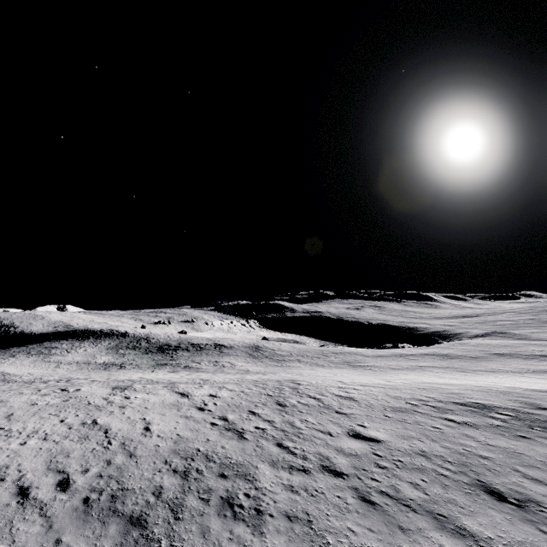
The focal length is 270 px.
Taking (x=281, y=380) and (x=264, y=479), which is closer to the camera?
(x=264, y=479)

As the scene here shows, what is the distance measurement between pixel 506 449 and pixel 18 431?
20.8 m

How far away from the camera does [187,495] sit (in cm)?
836

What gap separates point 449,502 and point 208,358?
162 feet

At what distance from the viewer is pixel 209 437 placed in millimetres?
11891

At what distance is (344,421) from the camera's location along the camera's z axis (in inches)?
542

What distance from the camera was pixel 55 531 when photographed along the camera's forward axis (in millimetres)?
7027

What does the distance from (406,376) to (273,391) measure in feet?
63.0

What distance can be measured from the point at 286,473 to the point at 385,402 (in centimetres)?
1012

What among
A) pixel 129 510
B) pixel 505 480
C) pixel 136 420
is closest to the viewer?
pixel 129 510

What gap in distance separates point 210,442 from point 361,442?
250 inches

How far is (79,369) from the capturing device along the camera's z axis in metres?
45.9

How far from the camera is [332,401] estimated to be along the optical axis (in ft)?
56.0

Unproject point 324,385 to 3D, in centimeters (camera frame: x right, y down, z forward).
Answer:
(414, 915, 2227)

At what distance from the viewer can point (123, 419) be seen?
44.8 ft

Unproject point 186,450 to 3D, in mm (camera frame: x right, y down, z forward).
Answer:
(-3405, 6961, 10734)

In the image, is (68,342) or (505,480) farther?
(68,342)

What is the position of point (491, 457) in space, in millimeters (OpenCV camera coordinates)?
(8295, 7024, 10430)

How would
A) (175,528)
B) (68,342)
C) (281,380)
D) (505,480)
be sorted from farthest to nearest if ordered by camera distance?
(68,342) → (281,380) → (505,480) → (175,528)

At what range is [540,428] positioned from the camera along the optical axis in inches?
512

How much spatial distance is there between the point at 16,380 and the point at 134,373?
1311cm

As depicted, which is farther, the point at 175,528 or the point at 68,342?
the point at 68,342

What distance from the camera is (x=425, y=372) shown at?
3534 centimetres
